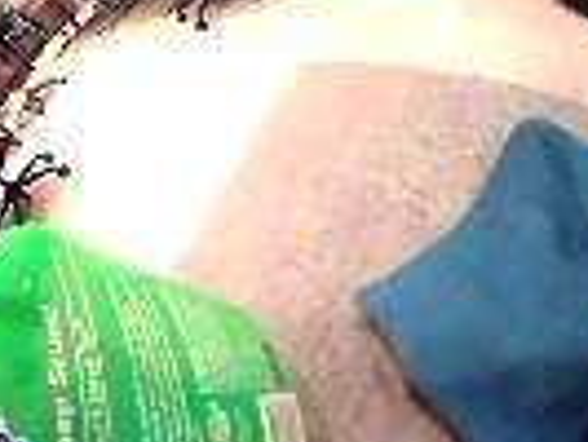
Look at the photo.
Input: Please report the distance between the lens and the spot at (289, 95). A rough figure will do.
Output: Roughly 0.36 metres.
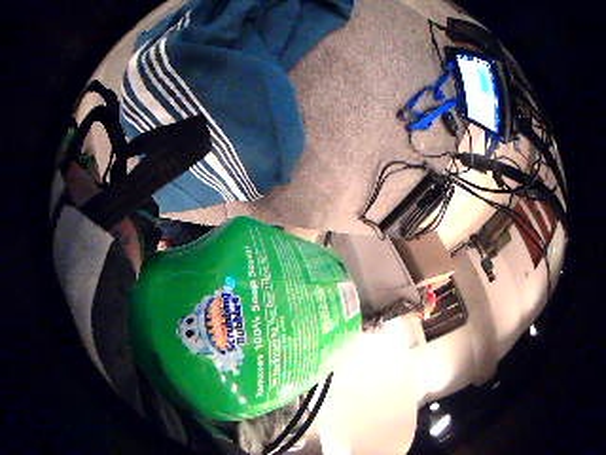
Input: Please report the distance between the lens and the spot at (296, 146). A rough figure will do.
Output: Roughly 0.12 metres.
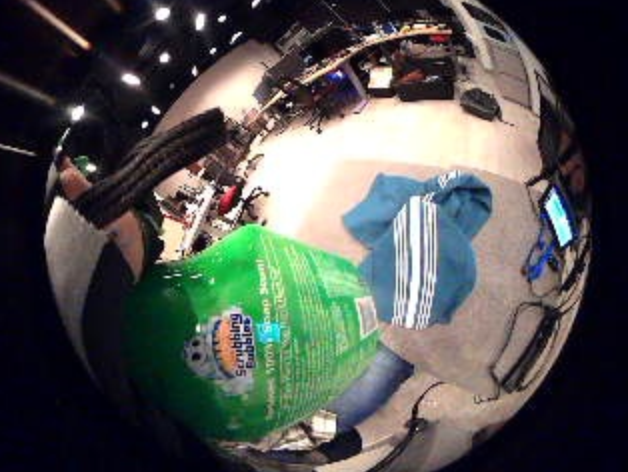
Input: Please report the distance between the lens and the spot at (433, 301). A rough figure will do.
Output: Roughly 0.19 metres.
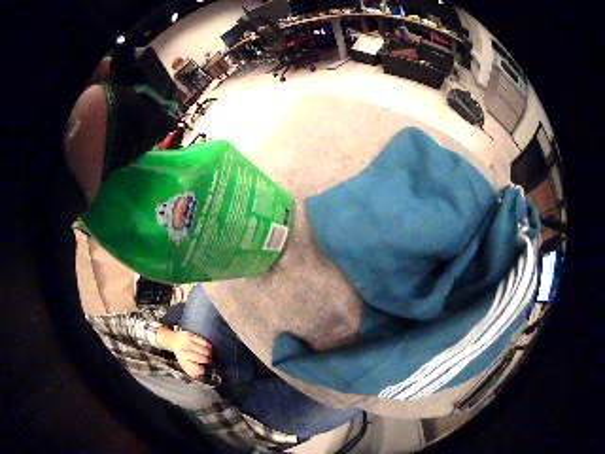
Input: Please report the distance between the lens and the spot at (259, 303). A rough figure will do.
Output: Roughly 0.17 metres.
